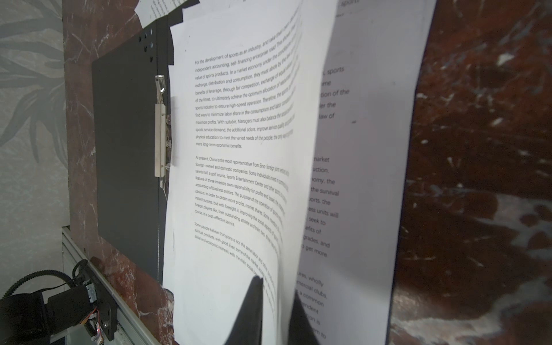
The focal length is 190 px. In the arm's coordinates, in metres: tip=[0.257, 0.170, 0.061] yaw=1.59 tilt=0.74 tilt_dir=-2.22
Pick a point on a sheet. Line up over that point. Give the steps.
Sheet: pixel (250, 78)
Where the gripper would land: (308, 249)
Gap right in the image ≈ -0.050 m
Gap up in the image ≈ 0.120 m
Image right, in the arm's axes = (cos(yaw), sin(yaw)) = (cos(1.59), sin(1.59)) = (-0.019, 1.000)
Image up, in the arm's axes = (-sin(yaw), cos(yaw)) = (-1.000, -0.019)
Move = gap right × image right + gap up × image up = -0.050 × (-0.019, 1.000) + 0.120 × (-1.000, -0.019) = (-0.119, -0.052) m
Goal = tip + move = (0.257, 0.170) + (-0.119, -0.052) = (0.138, 0.118) m
Distance to move = √((-0.119)² + (-0.052)²) = 0.130 m
Lined up to begin with (within 0.02 m)? 0.130 ≥ 0.02, so no
